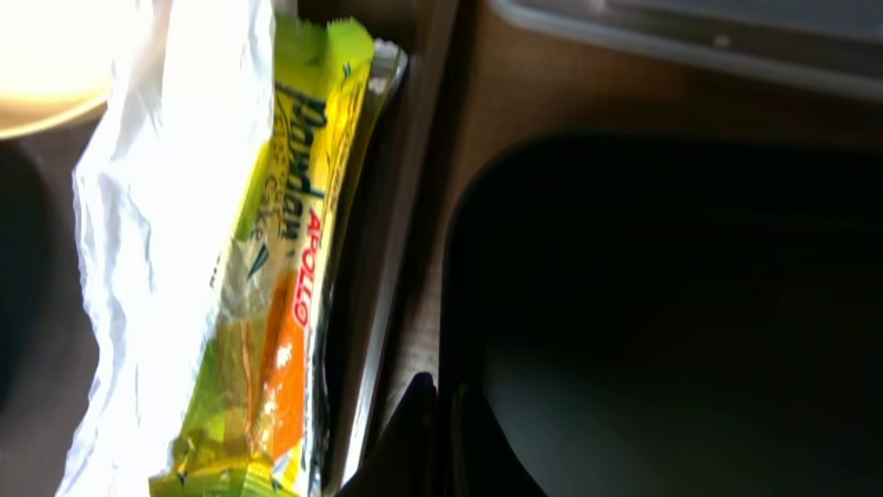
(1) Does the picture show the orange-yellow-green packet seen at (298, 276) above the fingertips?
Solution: yes
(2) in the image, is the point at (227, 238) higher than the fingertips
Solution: yes
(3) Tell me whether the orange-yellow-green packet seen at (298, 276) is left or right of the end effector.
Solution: left
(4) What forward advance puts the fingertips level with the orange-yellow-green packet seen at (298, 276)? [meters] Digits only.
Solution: 0.030
